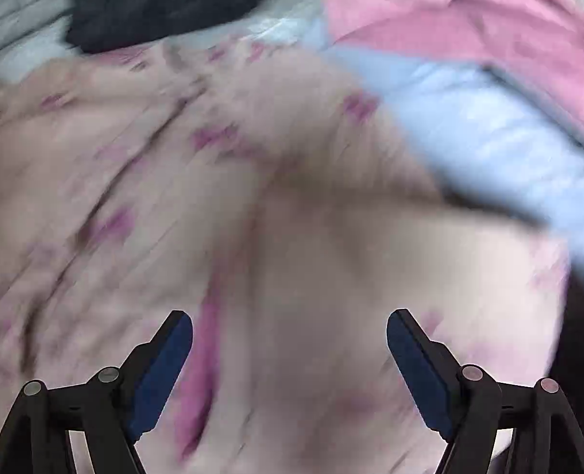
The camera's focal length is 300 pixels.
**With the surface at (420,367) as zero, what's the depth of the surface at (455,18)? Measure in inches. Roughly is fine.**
3 in.

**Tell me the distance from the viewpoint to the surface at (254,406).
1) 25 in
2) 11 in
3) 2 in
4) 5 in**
4)

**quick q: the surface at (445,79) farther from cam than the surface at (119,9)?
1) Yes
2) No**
2)

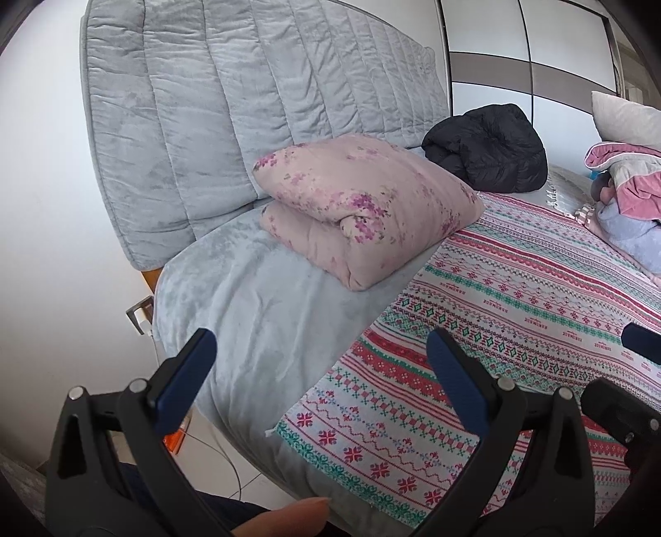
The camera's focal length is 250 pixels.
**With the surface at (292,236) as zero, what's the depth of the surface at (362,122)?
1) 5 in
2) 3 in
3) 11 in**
3)

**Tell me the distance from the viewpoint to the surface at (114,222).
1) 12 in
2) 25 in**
1)

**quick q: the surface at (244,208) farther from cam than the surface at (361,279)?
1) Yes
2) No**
1)

